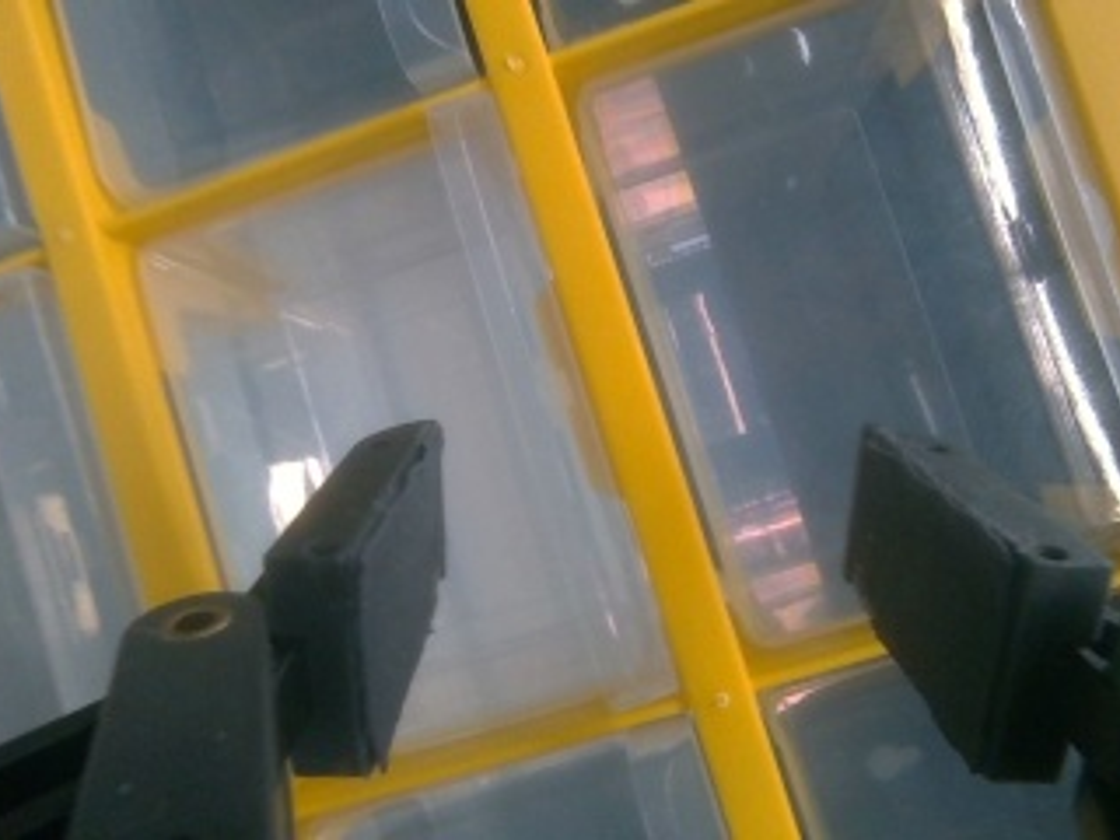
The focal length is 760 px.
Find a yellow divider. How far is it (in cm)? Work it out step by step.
Location: (624, 404)
Edges: (604, 430), (664, 411)
Size in the image = √((664 - 604)² + (430 - 411)²) = 63 px
Actual size ≈ 1.1 cm
Depth = focal length · actual size / size in the image = 760 · 1.1 / 63 = 13.3 cm
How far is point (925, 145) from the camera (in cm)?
14.0
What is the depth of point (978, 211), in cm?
13.8
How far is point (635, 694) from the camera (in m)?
0.140
